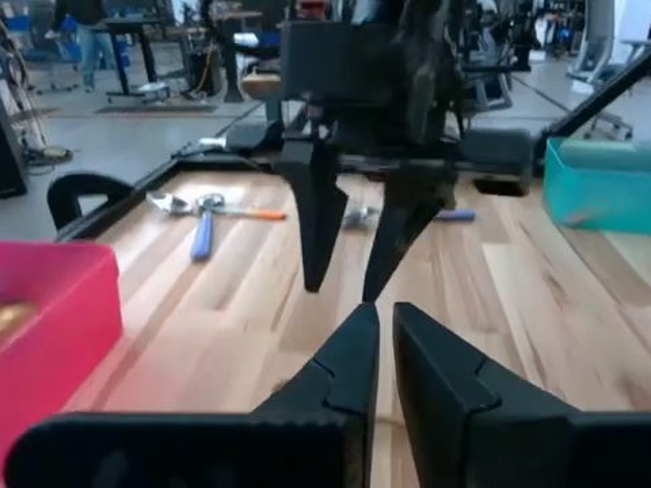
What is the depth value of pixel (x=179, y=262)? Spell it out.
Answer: Forty-two centimetres.
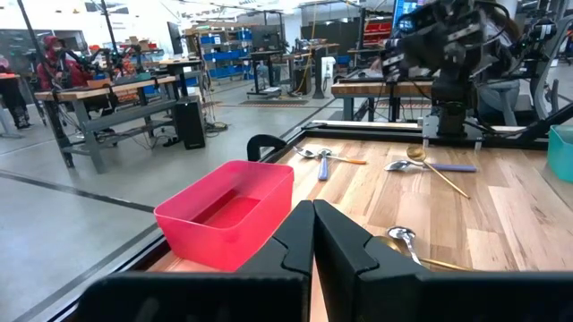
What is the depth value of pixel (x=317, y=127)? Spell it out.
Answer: Eighty-three centimetres.
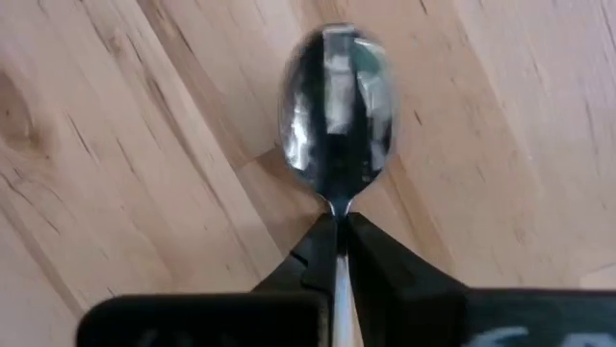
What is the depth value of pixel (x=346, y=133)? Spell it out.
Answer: Nine centimetres.
